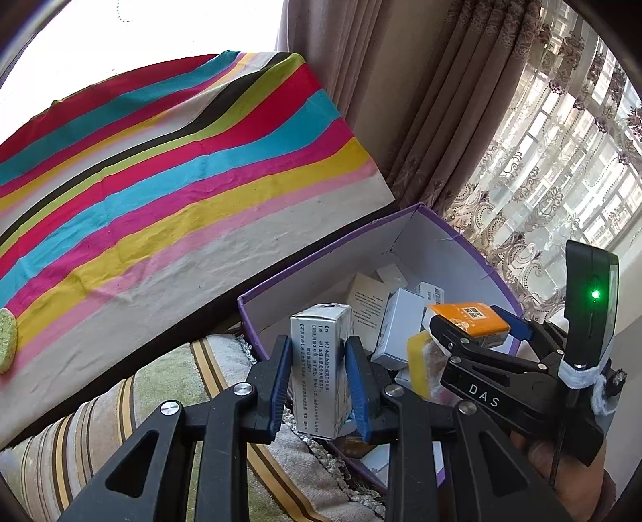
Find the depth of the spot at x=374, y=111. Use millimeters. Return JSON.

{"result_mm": 656}

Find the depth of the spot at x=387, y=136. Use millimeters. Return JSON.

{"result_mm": 815}

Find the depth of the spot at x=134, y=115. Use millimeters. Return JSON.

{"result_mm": 356}

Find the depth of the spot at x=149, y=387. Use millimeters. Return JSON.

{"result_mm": 123}

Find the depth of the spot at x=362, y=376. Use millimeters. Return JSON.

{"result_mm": 85}

